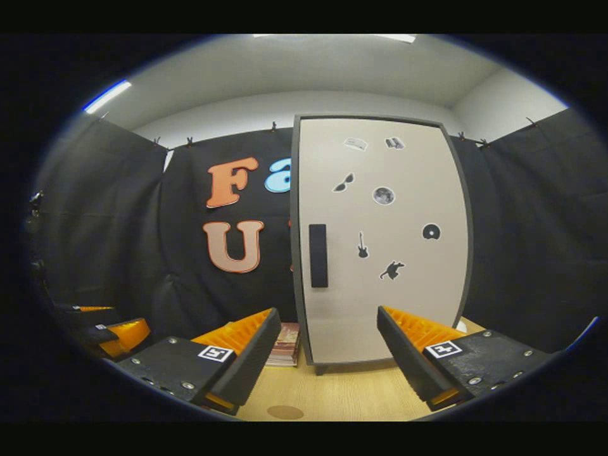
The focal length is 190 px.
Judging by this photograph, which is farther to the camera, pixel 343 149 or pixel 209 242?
pixel 209 242

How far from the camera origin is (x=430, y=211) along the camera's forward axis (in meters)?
0.329

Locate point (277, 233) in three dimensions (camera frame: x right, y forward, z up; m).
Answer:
(-0.124, 0.900, -0.027)

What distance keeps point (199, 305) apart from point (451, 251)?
1.218 m

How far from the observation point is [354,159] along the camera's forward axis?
0.360 metres

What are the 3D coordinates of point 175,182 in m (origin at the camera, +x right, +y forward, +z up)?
(-0.712, 0.824, 0.302)

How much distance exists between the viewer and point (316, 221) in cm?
37.0

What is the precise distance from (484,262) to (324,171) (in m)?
1.170

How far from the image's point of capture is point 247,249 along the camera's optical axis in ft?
2.932

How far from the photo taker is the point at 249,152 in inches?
36.93

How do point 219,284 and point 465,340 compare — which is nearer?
point 465,340

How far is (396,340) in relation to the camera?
0.088 m

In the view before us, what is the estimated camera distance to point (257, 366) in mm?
77

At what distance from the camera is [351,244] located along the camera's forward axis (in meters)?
0.362

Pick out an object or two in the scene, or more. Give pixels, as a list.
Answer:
- tall cabinet [386, 297]
- dark vertical handle [318, 256]

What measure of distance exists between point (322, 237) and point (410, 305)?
263mm

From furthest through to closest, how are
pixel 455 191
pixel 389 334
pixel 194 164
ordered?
pixel 194 164
pixel 455 191
pixel 389 334

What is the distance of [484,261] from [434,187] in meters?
0.971
